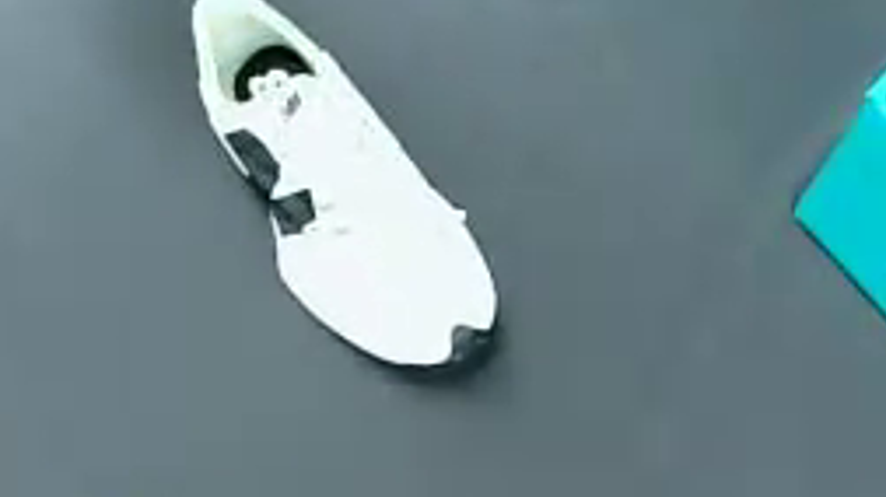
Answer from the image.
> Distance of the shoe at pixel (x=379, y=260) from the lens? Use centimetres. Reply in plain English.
The depth of the shoe at pixel (x=379, y=260) is 43.0 centimetres.
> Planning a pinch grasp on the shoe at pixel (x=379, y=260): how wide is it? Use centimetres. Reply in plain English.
The shoe at pixel (x=379, y=260) has a width of 9.5 centimetres.
